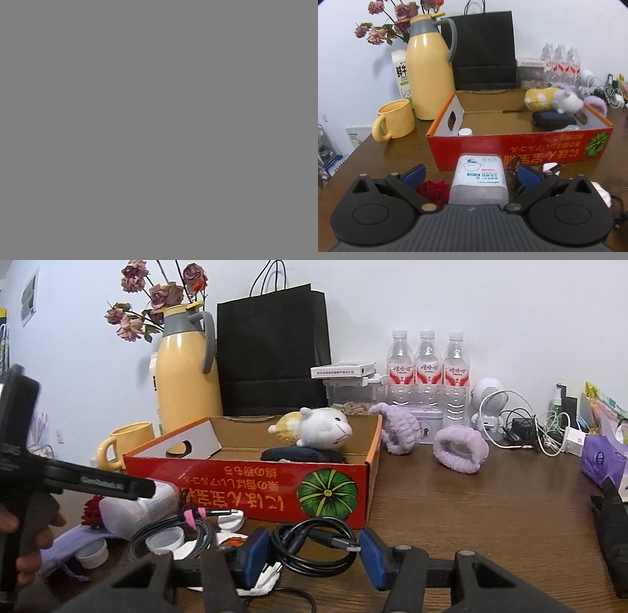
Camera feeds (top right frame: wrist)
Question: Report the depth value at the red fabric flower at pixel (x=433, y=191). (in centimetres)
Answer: 16.0 cm.

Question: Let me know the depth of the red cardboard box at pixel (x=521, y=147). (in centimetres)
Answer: The red cardboard box at pixel (x=521, y=147) sits about 19.5 cm away.

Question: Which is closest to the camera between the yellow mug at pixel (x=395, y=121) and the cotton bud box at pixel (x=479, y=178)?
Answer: Pretty sure it's the cotton bud box.

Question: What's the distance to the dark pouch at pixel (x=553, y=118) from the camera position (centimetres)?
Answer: About 23.6 cm from the camera.

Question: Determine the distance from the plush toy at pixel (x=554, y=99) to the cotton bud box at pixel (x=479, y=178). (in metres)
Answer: The distance is about 0.234 m.

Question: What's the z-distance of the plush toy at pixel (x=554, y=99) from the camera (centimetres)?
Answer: Maybe 26.9 cm.

